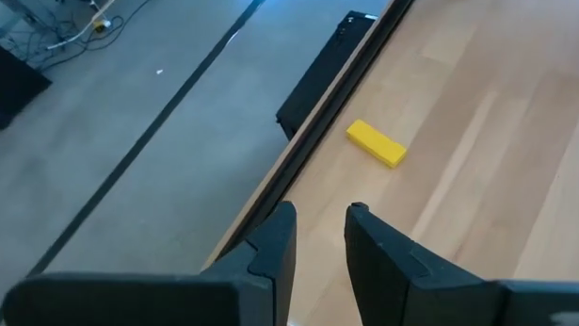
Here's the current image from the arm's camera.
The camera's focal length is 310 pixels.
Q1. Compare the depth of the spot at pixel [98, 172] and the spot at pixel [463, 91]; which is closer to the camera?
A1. The spot at pixel [463, 91], by the look of it.

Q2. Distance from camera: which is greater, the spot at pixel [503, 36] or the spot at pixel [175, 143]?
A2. The farther one is the spot at pixel [175, 143].

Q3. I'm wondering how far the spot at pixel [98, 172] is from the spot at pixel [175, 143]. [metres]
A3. Around 0.45 metres.

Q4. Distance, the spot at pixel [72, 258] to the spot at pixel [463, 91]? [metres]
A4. About 1.65 metres apart.

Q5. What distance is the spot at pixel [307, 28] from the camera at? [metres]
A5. Roughly 1.70 metres from the viewpoint.

